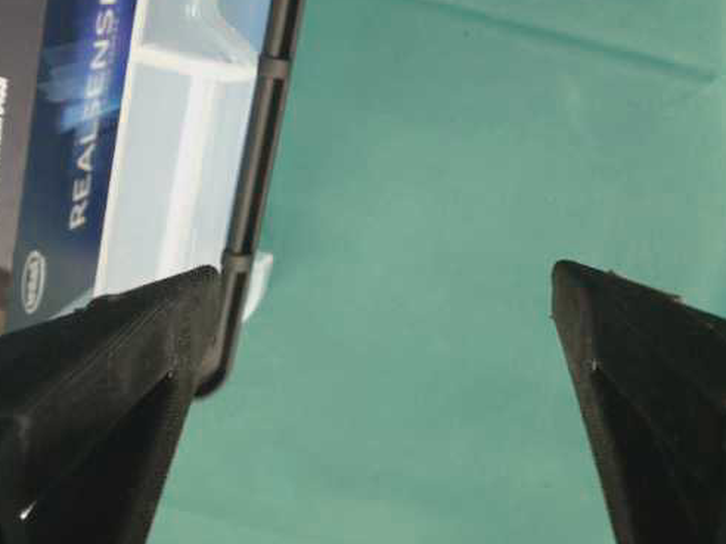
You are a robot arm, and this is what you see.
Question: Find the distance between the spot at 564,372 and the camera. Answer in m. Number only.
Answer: 0.390

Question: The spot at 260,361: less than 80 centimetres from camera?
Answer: yes

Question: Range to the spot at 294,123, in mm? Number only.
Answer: 379

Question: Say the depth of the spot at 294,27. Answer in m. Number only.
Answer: 0.271

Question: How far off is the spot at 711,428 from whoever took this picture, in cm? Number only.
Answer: 10.0

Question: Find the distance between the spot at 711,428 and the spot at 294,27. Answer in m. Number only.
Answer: 0.200

